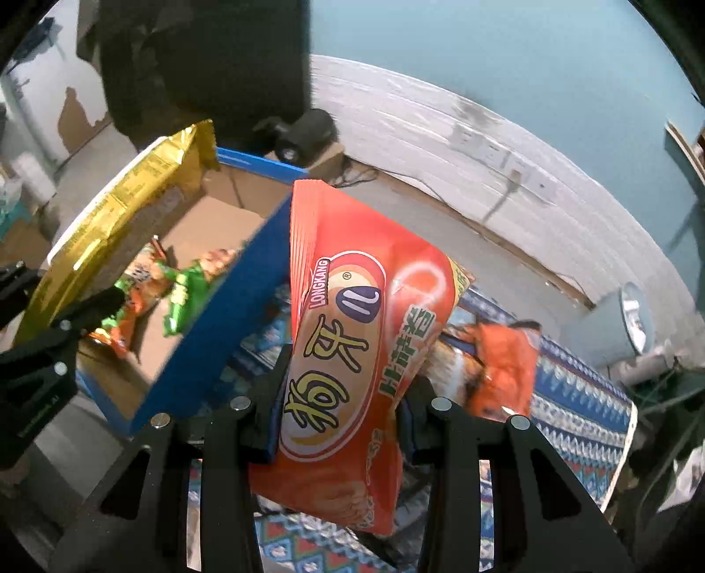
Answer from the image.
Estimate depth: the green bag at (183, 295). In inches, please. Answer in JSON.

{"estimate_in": 9.9}

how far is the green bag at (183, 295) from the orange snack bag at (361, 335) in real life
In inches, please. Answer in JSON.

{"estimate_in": 9.4}

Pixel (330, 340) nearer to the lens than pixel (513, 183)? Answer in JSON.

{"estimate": true}

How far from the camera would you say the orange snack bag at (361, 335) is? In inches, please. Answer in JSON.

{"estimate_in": 3.4}

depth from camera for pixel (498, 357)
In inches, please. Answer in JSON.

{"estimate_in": 9.1}

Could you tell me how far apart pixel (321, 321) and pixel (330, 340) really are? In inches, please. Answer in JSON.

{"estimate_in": 0.3}

